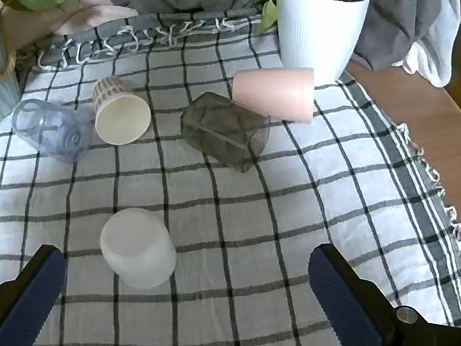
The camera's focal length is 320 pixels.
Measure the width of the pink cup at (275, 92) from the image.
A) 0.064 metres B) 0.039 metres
A)
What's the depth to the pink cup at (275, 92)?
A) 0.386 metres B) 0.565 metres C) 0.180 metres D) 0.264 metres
A)
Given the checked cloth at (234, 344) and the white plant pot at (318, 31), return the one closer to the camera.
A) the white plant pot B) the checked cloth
B)
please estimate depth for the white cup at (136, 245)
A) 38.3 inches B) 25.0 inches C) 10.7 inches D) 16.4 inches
C)
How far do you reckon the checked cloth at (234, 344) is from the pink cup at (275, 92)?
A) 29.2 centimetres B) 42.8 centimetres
A)
